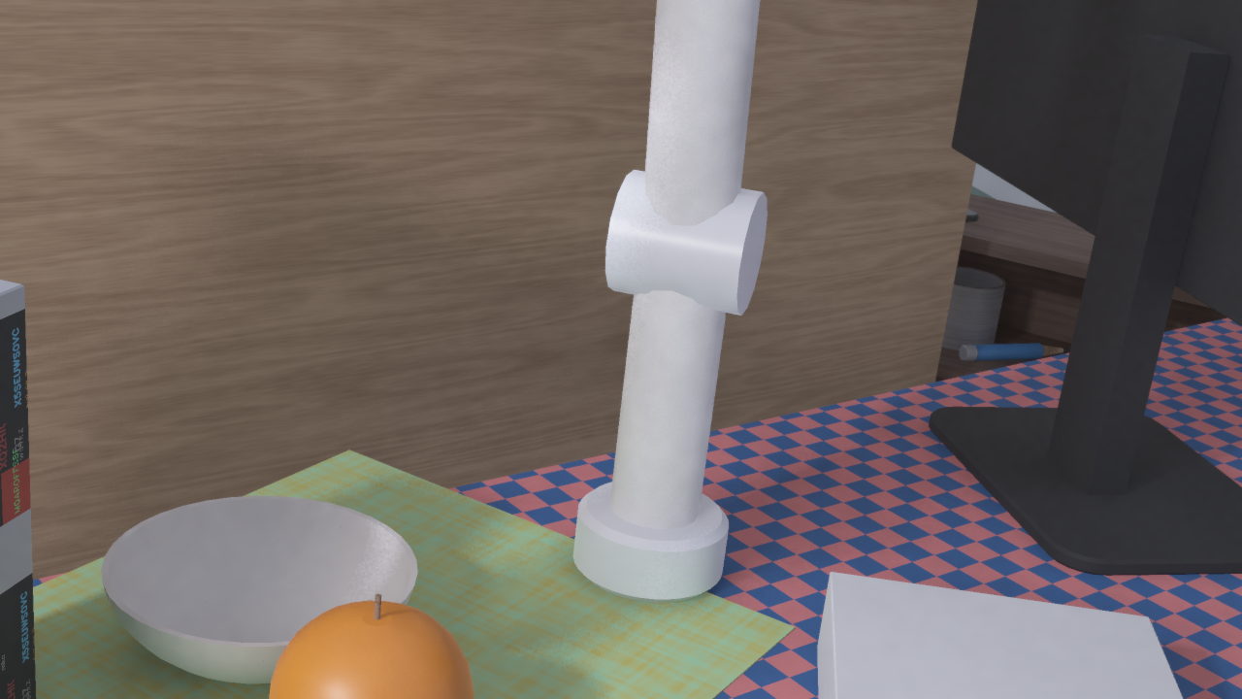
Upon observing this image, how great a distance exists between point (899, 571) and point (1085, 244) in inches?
39.20

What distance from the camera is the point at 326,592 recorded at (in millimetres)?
759

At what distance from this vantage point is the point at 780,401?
156.2 cm

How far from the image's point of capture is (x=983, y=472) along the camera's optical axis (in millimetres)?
978

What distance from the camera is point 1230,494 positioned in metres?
0.984

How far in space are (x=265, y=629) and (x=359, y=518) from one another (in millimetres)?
70

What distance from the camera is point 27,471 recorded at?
619mm

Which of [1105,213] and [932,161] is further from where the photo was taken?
[932,161]

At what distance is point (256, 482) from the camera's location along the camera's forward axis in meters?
1.219

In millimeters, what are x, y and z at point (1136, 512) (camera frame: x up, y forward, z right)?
(-97, 944, 308)

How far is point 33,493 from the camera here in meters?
1.108

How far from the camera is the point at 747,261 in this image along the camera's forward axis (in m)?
0.753

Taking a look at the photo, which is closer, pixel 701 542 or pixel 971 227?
pixel 701 542

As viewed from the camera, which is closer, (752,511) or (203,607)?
(203,607)

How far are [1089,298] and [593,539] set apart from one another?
36.5cm

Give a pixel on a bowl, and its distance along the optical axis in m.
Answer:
(247, 579), 0.762 m

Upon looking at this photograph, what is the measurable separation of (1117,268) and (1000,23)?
0.281 metres

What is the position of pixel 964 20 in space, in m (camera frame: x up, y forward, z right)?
(0.320, 1.536, 0.334)
